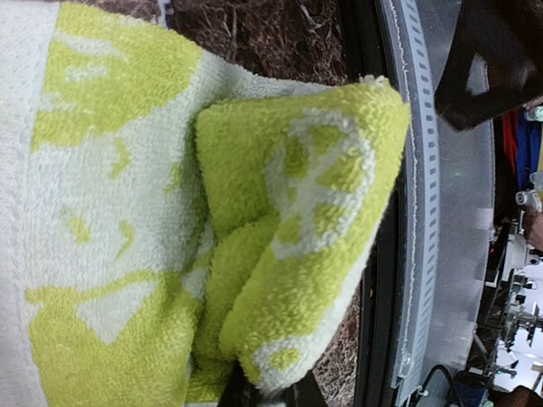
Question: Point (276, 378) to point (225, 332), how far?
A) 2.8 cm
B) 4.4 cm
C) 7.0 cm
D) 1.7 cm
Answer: D

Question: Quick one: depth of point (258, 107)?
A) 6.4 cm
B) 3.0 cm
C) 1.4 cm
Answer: A

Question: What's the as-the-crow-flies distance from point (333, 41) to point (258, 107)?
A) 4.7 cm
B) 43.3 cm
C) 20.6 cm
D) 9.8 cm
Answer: D

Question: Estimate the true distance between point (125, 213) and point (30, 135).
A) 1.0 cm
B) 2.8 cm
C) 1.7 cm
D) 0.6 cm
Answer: B

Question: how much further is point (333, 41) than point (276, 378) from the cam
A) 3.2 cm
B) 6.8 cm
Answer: B

